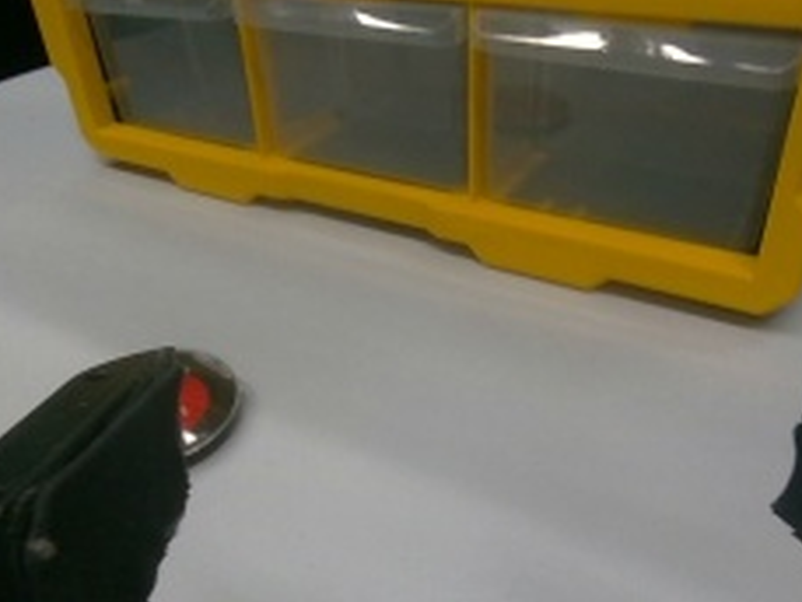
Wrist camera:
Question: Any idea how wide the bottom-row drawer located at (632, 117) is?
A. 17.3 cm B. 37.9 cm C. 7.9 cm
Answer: C.

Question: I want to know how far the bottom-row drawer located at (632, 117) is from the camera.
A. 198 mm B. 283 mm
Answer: B.

